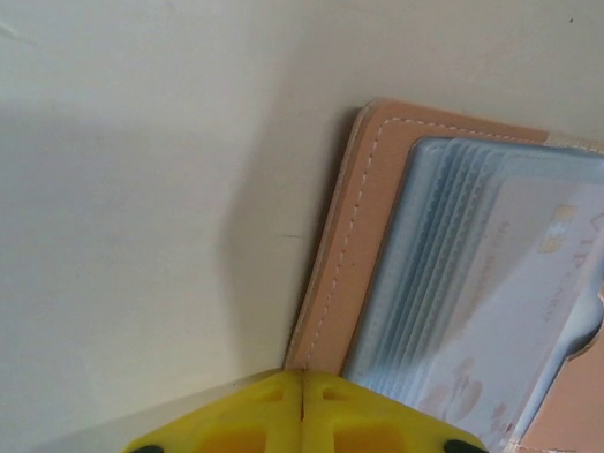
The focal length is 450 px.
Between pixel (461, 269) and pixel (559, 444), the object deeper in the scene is pixel (559, 444).
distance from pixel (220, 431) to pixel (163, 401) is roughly 0.5 inches
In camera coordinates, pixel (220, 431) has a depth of 2.8 inches.
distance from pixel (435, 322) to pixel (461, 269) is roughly 0.5 inches
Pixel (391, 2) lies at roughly 2.9 inches from the camera.
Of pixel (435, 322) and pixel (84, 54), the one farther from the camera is pixel (435, 322).
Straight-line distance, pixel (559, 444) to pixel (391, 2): 6.0 inches.
